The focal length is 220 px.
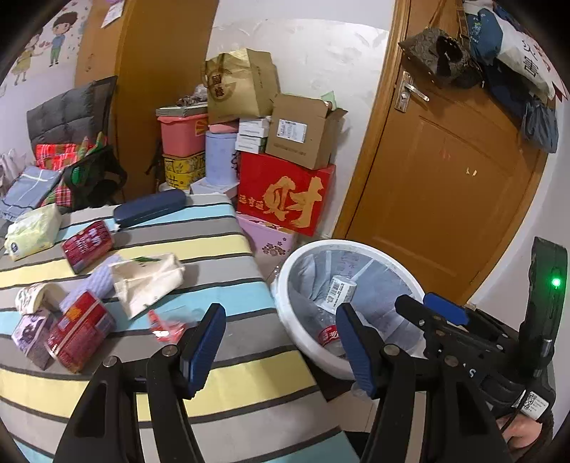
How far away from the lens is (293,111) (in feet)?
2.259

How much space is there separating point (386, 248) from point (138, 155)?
1.283 m

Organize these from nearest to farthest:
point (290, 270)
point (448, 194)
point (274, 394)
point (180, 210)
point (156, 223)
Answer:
1. point (274, 394)
2. point (290, 270)
3. point (156, 223)
4. point (180, 210)
5. point (448, 194)

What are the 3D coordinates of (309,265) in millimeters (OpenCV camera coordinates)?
(44, 26, 357)

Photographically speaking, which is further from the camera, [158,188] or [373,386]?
[158,188]

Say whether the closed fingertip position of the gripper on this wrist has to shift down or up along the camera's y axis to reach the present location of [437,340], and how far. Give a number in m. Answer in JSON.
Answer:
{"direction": "down", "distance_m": 0.020}

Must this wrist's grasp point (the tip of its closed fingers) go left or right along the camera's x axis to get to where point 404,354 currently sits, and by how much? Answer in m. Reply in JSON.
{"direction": "right", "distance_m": 0.047}

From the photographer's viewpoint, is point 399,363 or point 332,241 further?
point 332,241

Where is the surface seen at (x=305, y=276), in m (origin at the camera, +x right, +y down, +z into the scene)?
(0.037, 0.044, 0.361)

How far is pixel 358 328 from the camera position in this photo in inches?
3.52

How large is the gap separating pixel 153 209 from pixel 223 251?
0.162 m

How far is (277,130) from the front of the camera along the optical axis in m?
0.767

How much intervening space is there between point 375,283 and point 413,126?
2.272ft

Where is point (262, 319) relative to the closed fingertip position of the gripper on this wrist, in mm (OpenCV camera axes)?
(-23, 43, 105)

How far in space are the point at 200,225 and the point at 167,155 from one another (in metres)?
0.811

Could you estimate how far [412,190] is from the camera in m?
0.785

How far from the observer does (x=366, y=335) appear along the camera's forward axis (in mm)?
84

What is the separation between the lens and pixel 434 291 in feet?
3.203

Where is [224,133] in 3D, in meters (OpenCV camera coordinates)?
(-0.252, -0.503, 0.834)

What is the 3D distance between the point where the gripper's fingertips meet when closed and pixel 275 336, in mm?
108

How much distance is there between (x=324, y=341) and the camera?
329mm

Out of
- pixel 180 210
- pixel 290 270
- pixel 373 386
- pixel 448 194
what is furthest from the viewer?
pixel 448 194

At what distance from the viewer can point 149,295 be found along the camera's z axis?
0.209m

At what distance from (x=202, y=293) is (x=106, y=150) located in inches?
28.47

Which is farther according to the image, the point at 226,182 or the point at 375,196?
the point at 226,182

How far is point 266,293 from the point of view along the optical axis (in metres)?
0.267

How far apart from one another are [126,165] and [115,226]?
722 mm
